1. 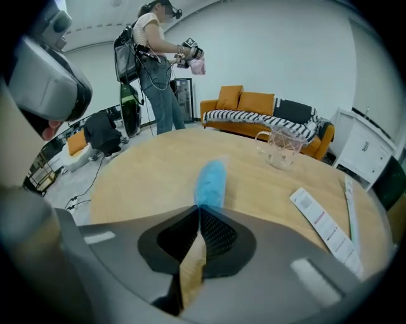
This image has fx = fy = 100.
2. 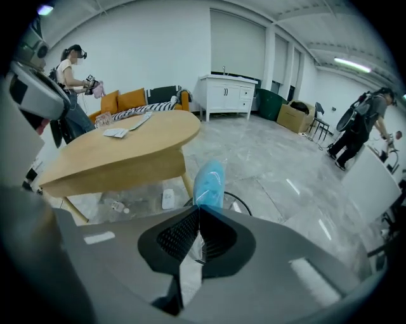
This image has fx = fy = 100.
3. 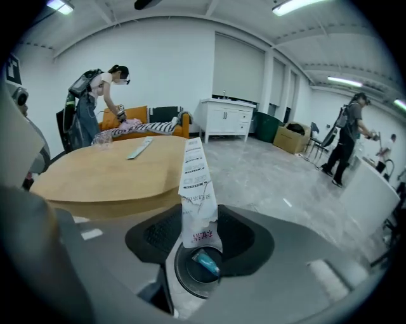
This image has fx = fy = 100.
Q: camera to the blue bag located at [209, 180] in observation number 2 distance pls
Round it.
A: 13 cm or so.
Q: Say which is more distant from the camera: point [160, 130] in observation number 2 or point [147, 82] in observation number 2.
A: I'd go with point [147, 82] in observation number 2.
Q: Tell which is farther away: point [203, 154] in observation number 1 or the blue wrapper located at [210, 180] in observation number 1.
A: The more distant is point [203, 154] in observation number 1.
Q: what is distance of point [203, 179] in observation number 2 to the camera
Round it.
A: Approximately 13 cm.
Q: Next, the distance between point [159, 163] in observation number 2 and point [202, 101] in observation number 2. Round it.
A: About 187 cm apart.
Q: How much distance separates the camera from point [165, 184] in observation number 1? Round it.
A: It's 19 cm away.
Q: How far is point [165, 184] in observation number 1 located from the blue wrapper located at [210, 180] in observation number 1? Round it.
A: About 11 cm apart.
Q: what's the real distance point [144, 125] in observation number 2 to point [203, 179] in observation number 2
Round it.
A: I'd say 39 cm.
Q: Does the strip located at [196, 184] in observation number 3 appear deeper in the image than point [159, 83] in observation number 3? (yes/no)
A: No
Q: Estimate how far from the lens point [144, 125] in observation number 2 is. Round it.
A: It's 37 cm away.
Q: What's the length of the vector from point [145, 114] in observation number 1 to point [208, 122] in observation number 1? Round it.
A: Estimated: 200 cm.
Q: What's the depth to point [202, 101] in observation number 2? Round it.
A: Point [202, 101] in observation number 2 sits about 172 cm away.
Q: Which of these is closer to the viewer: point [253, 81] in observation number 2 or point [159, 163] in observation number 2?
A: Point [159, 163] in observation number 2 is closest.
